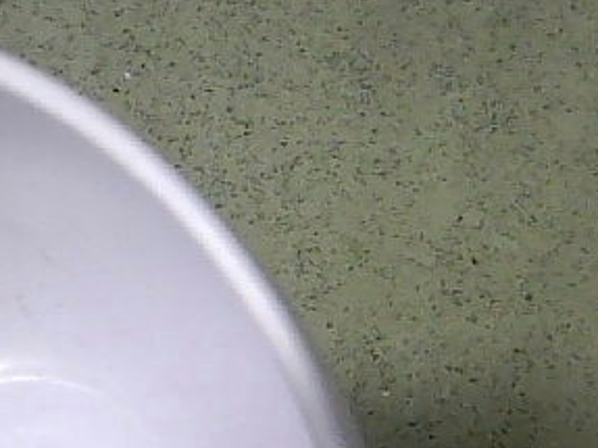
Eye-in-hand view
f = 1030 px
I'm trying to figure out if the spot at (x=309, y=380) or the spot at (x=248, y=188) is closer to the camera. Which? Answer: spot at (x=309, y=380)
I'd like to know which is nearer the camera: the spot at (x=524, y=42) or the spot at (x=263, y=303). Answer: spot at (x=263, y=303)
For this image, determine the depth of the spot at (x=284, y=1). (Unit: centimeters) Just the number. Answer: 49.4
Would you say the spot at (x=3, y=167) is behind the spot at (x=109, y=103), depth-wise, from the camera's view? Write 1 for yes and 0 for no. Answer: 0
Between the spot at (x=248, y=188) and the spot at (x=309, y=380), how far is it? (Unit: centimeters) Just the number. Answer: 33.6
